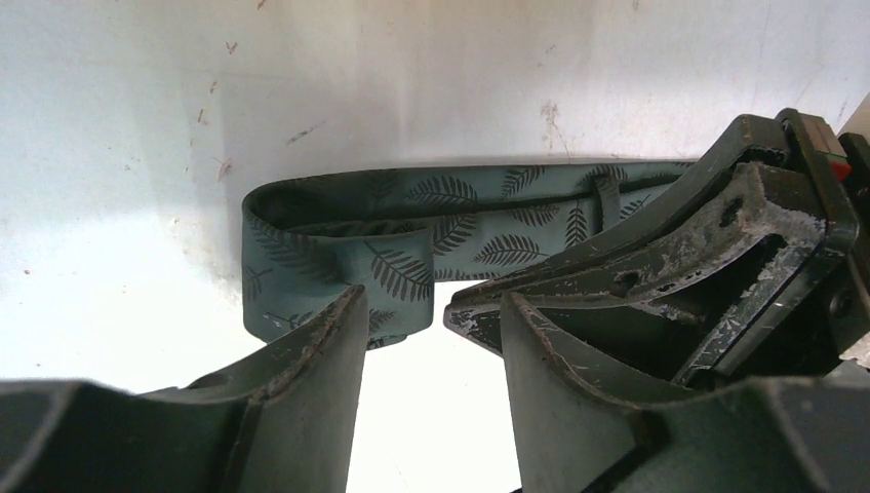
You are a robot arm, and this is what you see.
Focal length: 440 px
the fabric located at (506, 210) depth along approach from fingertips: 7.4 cm
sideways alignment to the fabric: 3.7 cm to the right
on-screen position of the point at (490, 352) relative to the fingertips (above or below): below
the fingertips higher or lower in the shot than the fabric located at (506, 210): lower
